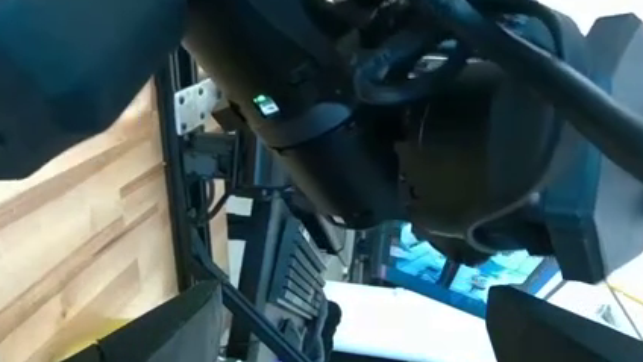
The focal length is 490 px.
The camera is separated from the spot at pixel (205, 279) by 0.649 m.
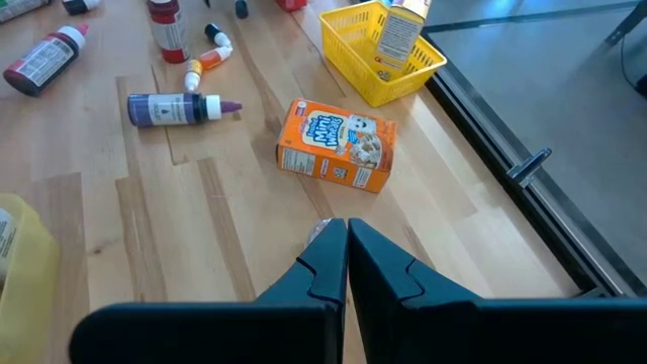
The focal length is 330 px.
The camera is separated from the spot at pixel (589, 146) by 1.738 m.
